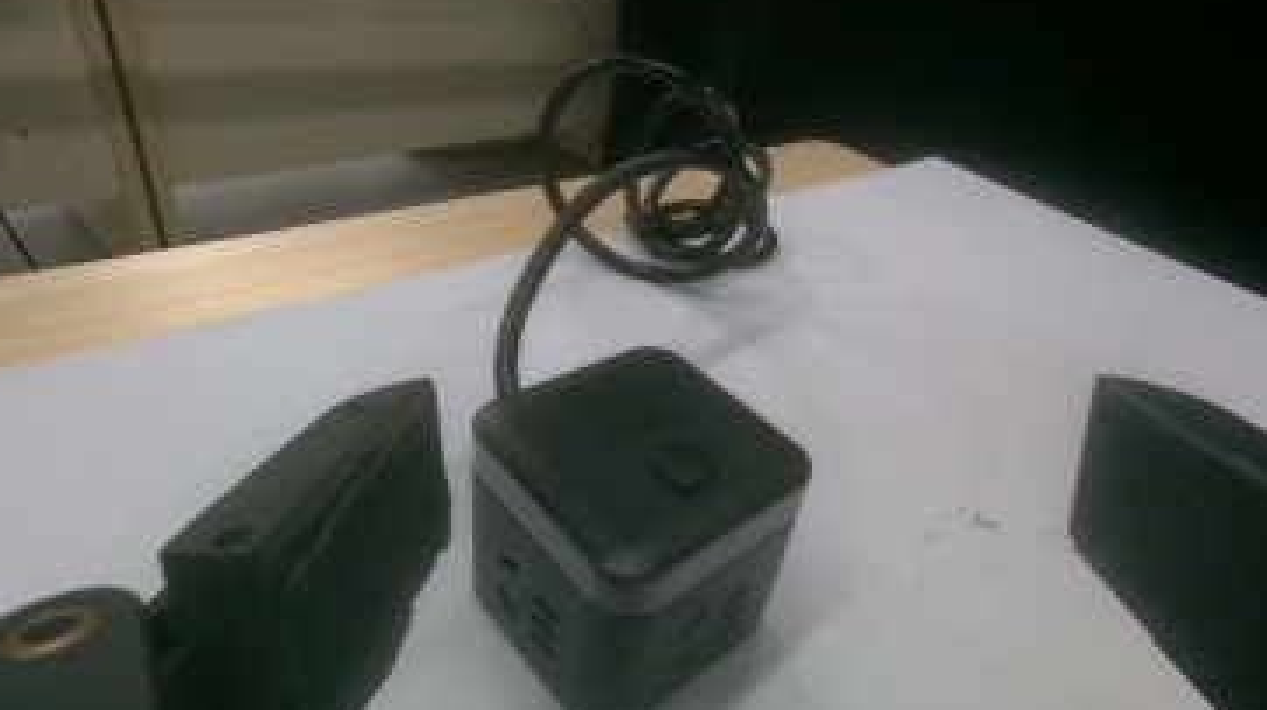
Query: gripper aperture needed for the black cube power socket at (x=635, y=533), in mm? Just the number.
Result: 80
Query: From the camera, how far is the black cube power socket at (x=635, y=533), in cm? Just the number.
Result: 14.7
